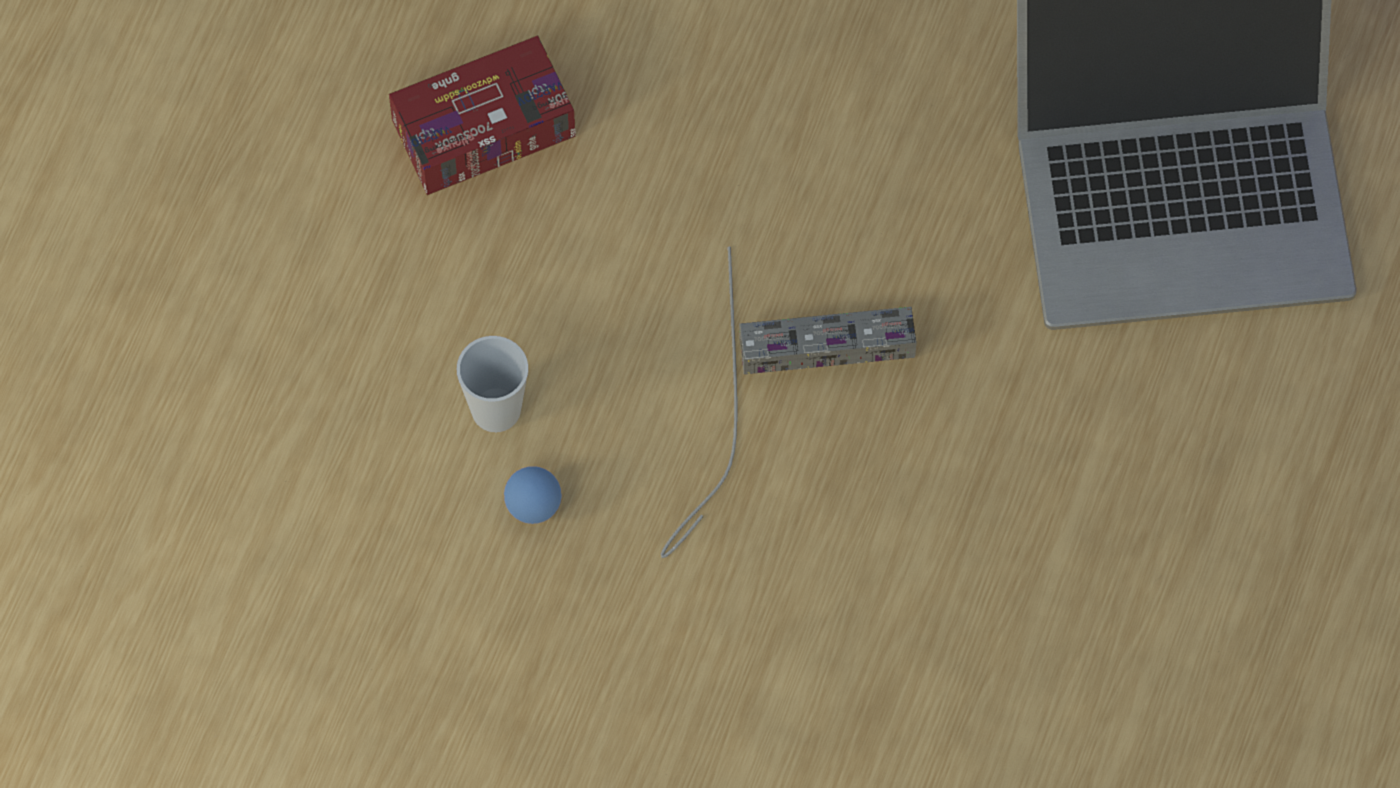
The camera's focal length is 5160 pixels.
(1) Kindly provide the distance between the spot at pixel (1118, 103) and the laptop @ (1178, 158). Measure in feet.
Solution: around 0.3 feet
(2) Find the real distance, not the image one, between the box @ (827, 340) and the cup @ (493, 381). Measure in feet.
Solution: around 1.1 feet
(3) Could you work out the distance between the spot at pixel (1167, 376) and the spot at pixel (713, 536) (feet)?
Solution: around 1.6 feet
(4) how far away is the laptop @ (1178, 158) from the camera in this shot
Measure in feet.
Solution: around 17.3 feet
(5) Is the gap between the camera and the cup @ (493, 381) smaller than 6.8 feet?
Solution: nope
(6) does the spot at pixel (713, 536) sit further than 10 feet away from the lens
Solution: yep
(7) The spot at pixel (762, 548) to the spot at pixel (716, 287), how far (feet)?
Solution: around 0.9 feet
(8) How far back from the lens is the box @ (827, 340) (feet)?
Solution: around 16.9 feet
